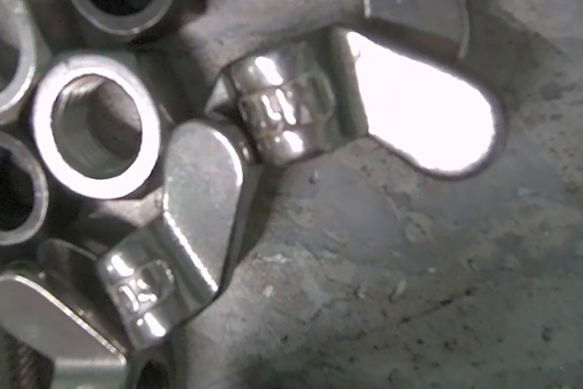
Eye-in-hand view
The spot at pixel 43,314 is 16 mm above the table.
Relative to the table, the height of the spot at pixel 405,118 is 15 mm.
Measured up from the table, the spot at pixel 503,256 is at 0 mm.
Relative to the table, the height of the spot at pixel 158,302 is 18 mm.
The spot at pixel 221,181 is 16 mm above the table.
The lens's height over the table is 89 mm.
